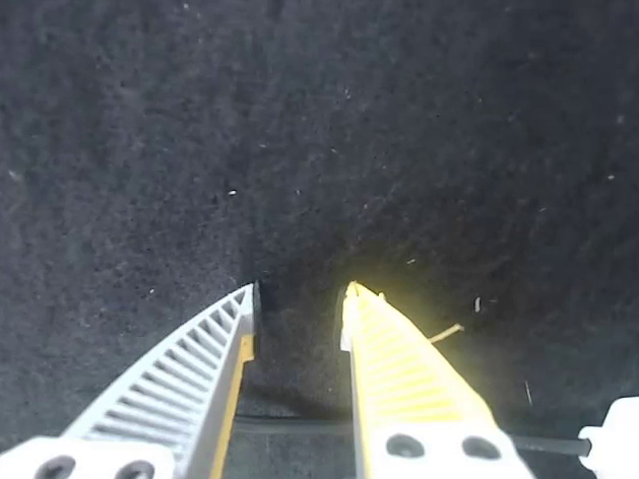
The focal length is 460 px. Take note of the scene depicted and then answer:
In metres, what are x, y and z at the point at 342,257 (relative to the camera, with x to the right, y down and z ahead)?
(0.006, 0.004, 0.112)

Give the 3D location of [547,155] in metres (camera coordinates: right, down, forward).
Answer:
(0.051, -0.019, 0.106)

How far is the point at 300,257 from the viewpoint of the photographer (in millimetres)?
111

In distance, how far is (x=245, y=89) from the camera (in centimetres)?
9.8

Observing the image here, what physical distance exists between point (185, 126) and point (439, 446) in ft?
0.259

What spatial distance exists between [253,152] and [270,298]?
3.6 cm

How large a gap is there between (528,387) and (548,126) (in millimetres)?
69

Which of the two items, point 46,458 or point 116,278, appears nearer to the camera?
point 46,458

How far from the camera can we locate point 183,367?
0.089 meters

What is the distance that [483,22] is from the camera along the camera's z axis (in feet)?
0.315

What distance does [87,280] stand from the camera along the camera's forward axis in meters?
0.111

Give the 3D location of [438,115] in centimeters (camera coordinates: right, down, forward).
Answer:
(2.6, -2.7, 10.2)

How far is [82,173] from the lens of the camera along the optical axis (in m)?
0.102

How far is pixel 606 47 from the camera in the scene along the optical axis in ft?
0.323

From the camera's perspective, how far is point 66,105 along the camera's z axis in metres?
0.098

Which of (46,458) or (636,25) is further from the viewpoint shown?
(636,25)

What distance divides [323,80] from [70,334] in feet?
0.289

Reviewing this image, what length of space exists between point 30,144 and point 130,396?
0.198 ft

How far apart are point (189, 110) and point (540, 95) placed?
7.6 centimetres

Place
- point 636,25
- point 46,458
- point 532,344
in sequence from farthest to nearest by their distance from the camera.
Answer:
point 532,344 → point 636,25 → point 46,458

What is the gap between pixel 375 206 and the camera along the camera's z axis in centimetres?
10.8

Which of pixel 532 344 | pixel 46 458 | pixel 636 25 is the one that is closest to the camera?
pixel 46 458

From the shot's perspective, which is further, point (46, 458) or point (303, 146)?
point (303, 146)
